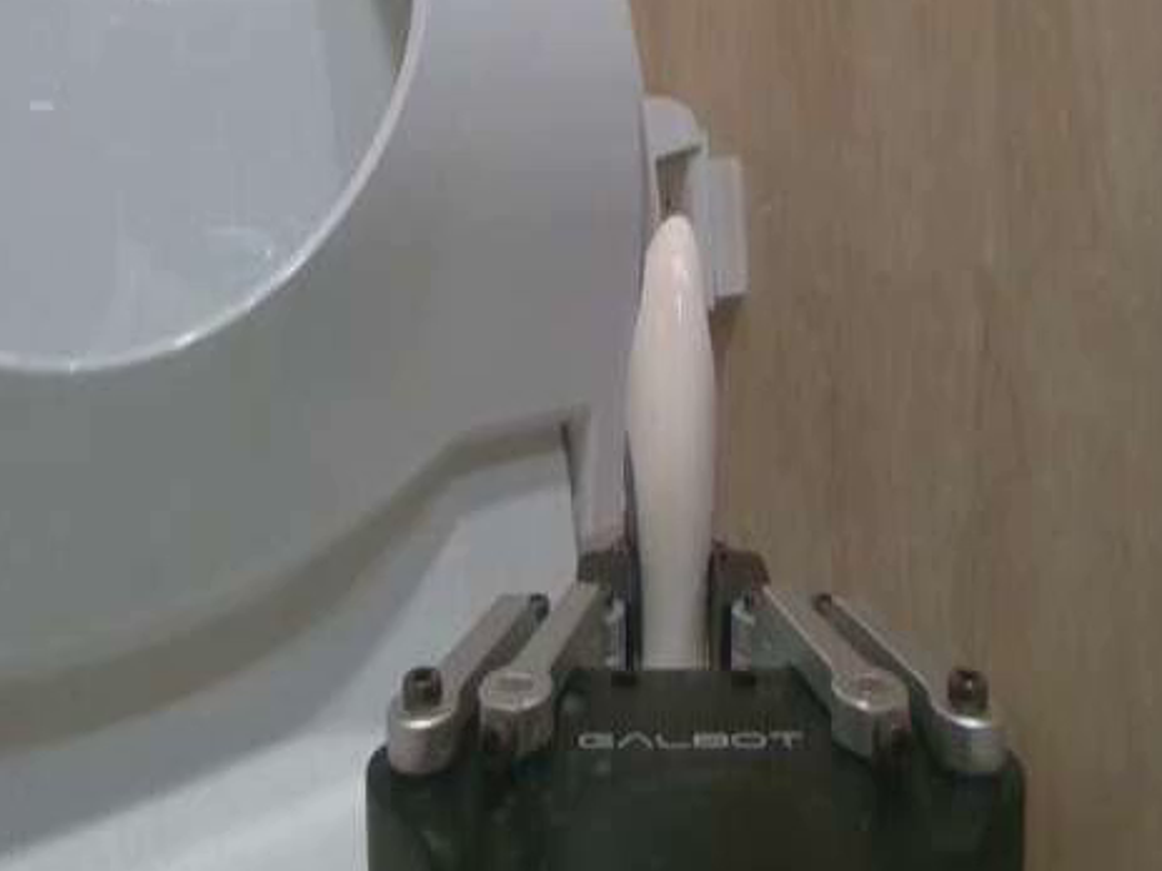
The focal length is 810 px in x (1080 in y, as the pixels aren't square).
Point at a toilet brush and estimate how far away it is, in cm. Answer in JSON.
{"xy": [669, 426], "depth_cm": 18.5}
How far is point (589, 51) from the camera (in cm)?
29.9
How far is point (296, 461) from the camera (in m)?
0.247
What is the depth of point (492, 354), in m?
0.285
